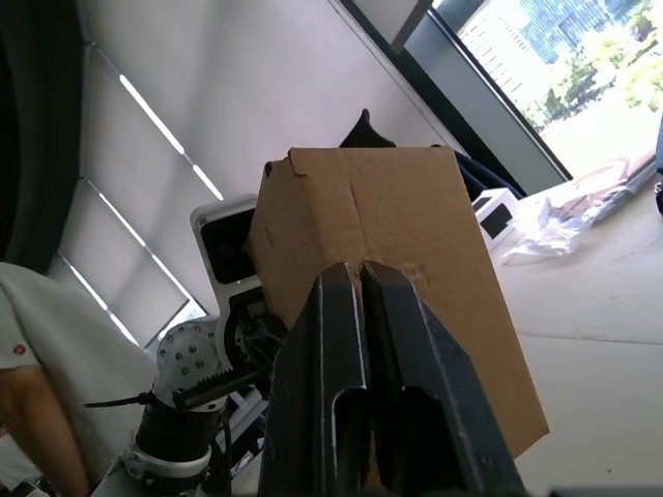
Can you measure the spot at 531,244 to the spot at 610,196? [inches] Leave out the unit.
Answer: 4.7
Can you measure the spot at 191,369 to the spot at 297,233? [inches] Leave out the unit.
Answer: 7.7
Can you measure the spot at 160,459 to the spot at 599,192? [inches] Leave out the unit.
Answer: 23.0
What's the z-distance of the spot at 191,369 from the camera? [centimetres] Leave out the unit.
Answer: 27.7
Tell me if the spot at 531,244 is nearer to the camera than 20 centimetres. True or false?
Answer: False.
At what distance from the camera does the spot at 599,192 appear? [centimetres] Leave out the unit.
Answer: 53.0
